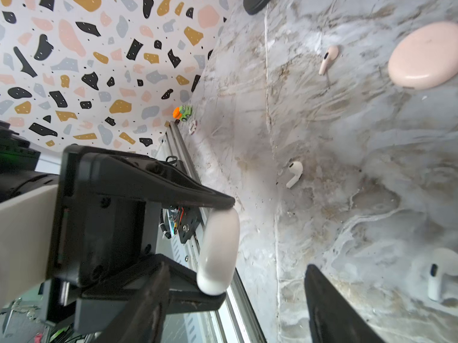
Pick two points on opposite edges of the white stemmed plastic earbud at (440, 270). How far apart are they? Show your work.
Real span ~ 2.6 cm
Opposite edges: (428, 283), (457, 254)
Apparent span = sqrt((457 - 428)**2 + (283 - 254)**2) = 41 px
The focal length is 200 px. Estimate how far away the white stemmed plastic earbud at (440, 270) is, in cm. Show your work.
Depth = focal length * real span / apparent span = 200 * 2.6 / 41 = 12.7 cm
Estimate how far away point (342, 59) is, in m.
0.238
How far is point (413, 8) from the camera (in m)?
0.192
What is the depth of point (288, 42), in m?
0.321
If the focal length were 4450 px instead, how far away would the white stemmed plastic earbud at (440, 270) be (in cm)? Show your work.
Depth = focal length * real span / apparent span = 4450 * 2.6 / 41 = 282.2 cm
